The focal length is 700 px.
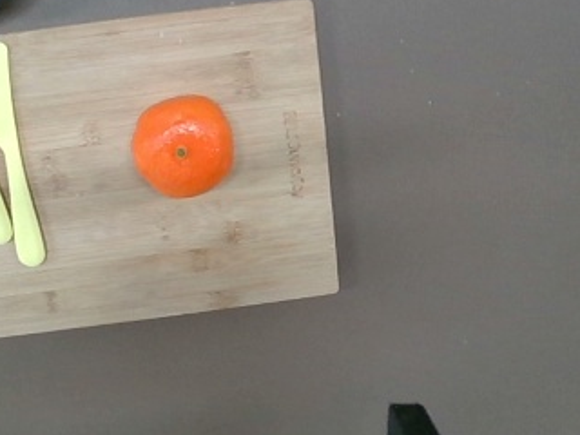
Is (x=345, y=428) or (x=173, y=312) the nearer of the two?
(x=173, y=312)

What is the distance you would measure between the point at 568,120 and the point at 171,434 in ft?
1.383

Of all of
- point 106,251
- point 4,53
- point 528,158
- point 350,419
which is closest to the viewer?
point 4,53

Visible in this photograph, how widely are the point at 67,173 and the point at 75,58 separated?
0.087 meters

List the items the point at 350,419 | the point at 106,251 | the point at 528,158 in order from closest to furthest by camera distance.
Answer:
1. the point at 106,251
2. the point at 528,158
3. the point at 350,419

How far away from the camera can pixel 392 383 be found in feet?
2.060

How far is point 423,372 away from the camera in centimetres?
62.9

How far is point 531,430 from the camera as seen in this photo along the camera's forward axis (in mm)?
660

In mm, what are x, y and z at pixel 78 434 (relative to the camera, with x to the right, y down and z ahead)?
(-180, 184, 601)

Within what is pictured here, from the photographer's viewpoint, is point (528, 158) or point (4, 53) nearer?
point (4, 53)

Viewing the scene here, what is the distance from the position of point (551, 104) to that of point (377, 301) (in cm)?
21.4

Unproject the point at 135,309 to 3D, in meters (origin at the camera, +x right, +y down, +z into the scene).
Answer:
(-0.125, 0.073, 0.564)

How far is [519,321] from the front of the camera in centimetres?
62.9

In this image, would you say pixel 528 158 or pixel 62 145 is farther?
pixel 528 158

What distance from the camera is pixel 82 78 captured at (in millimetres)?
507

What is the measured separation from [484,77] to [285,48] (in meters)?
0.164

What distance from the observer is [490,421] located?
2.138ft

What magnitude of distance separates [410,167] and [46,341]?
33.0 cm

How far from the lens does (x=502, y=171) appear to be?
23.19 inches

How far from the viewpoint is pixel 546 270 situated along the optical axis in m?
0.619

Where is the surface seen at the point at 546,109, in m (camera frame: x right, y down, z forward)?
(0.206, -0.088, 0.580)

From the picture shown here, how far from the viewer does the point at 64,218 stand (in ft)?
1.756

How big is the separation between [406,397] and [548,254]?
17.1cm
